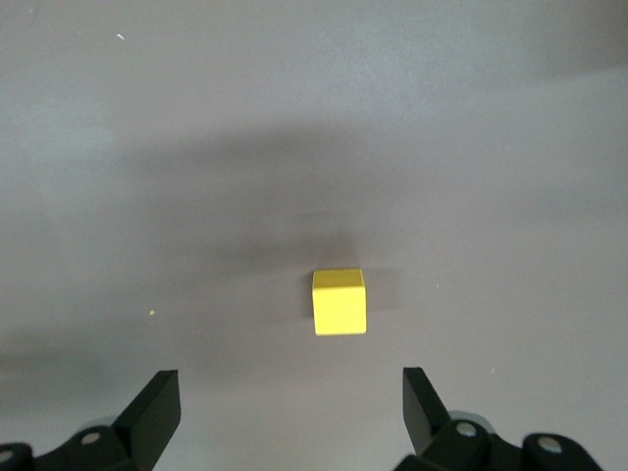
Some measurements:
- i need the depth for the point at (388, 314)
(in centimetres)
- 41.0 centimetres.
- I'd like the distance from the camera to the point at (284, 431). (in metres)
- 0.464 metres.
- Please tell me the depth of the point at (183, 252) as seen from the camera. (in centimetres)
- 39.4 centimetres.
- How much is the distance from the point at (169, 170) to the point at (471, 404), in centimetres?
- 42.5 centimetres.
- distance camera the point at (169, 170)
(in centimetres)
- 36.7 centimetres.
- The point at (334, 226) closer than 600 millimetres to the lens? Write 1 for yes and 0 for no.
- 1
